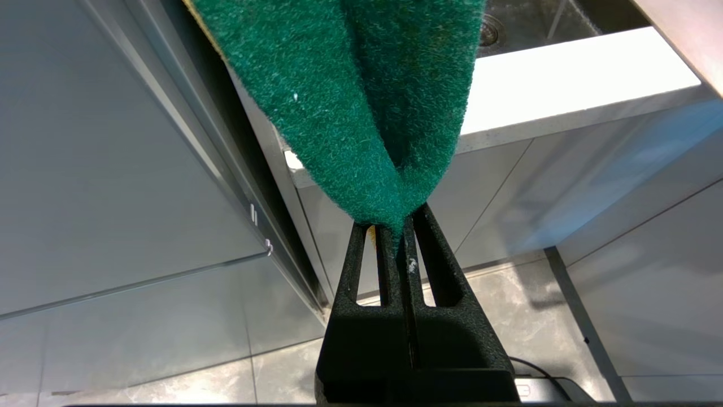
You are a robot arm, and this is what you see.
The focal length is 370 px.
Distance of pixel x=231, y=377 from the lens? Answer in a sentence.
Pixel x=231, y=377 sits about 103.7 centimeters away.

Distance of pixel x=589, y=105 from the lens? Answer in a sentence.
Pixel x=589, y=105 sits about 42.2 centimeters away.

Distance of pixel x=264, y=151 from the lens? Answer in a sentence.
Pixel x=264, y=151 sits about 36.3 centimeters away.

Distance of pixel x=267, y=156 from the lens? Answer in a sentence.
Pixel x=267, y=156 sits about 36.9 centimeters away.

